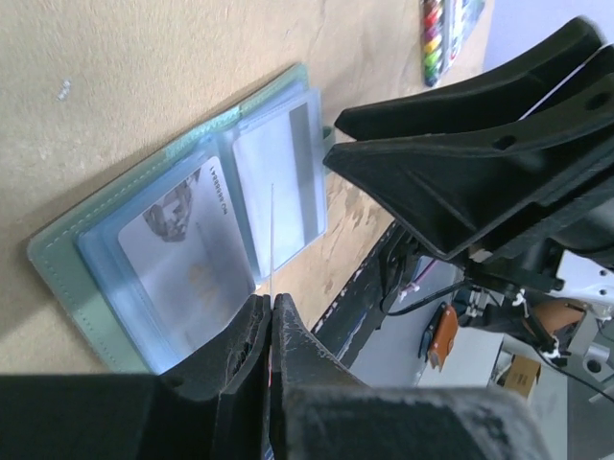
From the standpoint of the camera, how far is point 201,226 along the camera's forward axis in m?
0.171

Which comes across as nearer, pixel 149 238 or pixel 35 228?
pixel 35 228

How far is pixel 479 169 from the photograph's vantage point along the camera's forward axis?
7.33 inches

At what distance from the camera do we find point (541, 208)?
186 millimetres

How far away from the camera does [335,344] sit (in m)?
0.381

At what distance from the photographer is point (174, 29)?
0.146 meters

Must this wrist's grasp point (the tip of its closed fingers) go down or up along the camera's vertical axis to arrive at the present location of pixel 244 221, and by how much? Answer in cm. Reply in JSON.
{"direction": "up", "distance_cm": 3.0}

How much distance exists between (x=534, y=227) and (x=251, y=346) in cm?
15.2

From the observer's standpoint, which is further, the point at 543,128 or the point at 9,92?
the point at 543,128

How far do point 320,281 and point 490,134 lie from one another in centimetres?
18.1

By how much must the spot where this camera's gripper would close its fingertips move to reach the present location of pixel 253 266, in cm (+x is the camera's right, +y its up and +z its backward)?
(-1.6, 0.7, -7.1)

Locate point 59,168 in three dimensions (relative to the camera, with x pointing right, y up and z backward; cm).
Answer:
(-7.7, 1.9, -12.4)

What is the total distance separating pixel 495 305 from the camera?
1.444 m

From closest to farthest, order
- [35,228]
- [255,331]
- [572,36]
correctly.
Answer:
1. [255,331]
2. [35,228]
3. [572,36]

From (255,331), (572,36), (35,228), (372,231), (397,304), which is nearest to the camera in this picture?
(255,331)

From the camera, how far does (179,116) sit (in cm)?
15.9

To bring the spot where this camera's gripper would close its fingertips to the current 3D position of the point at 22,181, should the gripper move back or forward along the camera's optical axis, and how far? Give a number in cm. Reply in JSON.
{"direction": "back", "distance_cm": 3.1}

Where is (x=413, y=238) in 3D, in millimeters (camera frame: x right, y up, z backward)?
(120, -9, -474)

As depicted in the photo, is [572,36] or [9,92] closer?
[9,92]

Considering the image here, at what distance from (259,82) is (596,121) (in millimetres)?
136

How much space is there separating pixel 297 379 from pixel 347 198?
25.6cm

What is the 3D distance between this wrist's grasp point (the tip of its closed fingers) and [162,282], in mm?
45

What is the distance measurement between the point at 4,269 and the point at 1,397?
4.34 inches

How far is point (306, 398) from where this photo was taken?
0.032 metres

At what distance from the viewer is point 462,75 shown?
51.9 cm

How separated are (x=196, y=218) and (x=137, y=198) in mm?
30

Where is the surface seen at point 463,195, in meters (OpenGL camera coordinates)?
(0.074, 0.016, -0.197)
